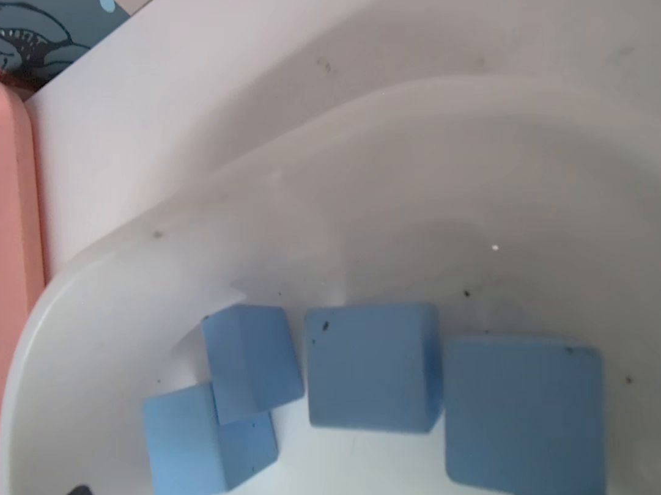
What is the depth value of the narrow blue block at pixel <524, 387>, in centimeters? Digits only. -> 8.8
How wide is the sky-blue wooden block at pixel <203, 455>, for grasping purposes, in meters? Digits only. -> 0.040
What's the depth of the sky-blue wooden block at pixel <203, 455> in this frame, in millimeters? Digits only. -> 122
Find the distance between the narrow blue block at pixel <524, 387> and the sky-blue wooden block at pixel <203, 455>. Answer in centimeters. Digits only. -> 8.9
